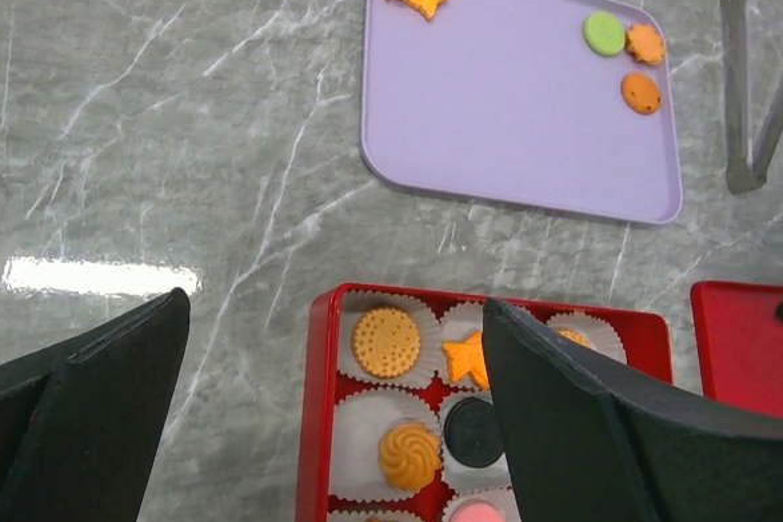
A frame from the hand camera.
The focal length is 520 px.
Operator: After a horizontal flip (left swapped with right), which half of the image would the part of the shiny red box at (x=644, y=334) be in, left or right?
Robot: left
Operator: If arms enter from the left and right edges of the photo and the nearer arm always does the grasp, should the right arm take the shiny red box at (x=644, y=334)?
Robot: yes
